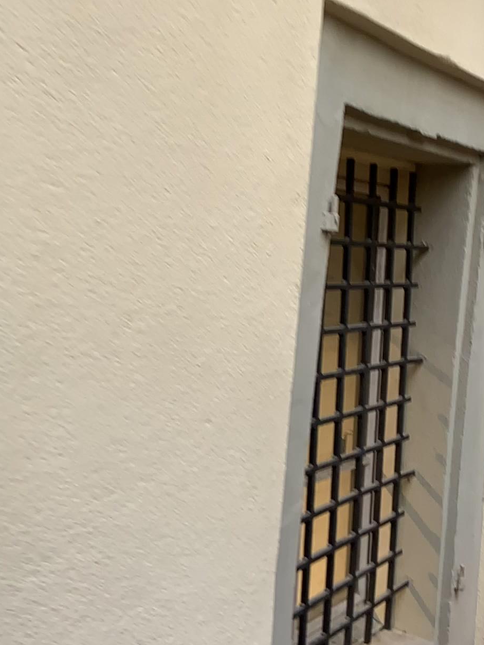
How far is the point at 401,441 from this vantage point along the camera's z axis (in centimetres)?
241

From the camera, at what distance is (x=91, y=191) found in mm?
1052

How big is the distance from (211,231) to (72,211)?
0.28 m

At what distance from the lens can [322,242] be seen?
5.58 ft

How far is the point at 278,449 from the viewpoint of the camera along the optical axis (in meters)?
1.51

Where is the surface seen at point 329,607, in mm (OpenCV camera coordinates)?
(219, 703, 2143)

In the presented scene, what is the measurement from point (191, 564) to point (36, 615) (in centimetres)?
31

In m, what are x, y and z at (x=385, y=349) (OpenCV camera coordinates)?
(0.39, 0.07, 2.30)

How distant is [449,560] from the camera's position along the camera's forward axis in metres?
2.40

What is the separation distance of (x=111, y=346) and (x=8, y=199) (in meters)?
0.26

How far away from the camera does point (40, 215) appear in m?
0.99

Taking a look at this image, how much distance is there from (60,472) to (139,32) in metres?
0.57

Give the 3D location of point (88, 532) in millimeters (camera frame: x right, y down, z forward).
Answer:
(-199, 271, 1135)

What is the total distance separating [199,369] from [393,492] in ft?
4.31

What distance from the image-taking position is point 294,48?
4.54 feet

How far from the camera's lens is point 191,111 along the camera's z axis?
118 centimetres

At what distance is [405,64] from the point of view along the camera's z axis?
1.81 m

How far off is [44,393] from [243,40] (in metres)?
0.61
